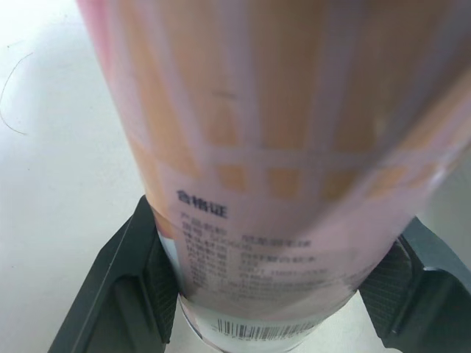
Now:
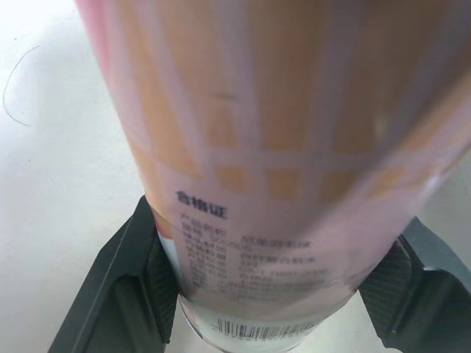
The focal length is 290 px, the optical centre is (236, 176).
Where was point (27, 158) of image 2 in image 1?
[26, 167]
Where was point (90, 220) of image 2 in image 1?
[91, 226]
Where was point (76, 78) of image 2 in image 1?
[71, 84]
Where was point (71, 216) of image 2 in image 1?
[72, 223]
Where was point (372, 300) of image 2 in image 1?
on the gripper
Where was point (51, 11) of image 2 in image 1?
[43, 17]
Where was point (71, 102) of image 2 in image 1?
[67, 109]
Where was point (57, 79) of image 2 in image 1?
[52, 86]
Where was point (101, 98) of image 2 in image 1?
[97, 103]
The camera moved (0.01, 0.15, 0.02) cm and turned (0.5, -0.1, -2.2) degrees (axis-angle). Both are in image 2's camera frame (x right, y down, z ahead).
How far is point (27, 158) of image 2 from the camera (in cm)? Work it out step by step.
Same point in image 1: (26, 167)
Lens distortion: small
Corrected for the turn = (26, 167) rotated by (-0.5, 0.1, 2.2) degrees = (27, 162)
Disparity in y = 162 - 158 = 4 px, too small to triangulate
Estimated depth: about 13.9 cm
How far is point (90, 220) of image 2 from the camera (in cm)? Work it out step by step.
Same point in image 1: (91, 226)
Lens distortion: small
Corrected for the turn = (91, 226) rotated by (-0.5, 0.1, 2.2) degrees = (90, 223)
Disparity in y = 223 - 220 = 3 px, too small to triangulate
Estimated depth: about 12.6 cm
